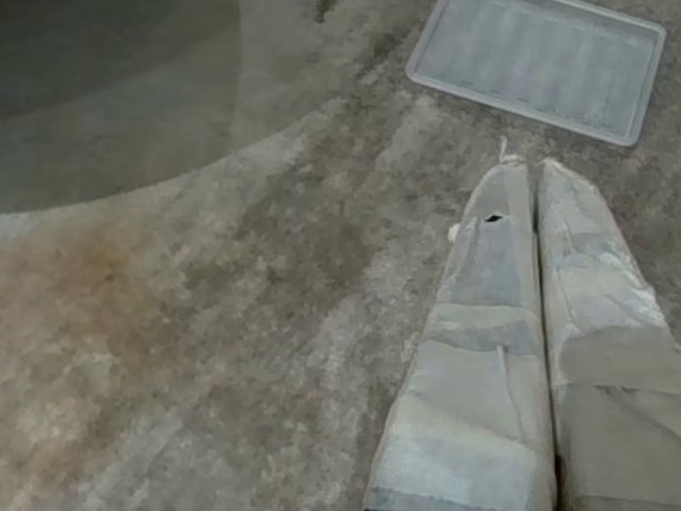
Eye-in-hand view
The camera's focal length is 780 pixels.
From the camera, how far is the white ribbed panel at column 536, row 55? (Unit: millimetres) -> 870
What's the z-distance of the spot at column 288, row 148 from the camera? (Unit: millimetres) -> 841
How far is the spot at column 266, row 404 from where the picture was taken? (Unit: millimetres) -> 721
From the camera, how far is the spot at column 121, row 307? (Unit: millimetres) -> 775
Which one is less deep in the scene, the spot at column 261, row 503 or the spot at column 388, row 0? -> spot at column 261, row 503
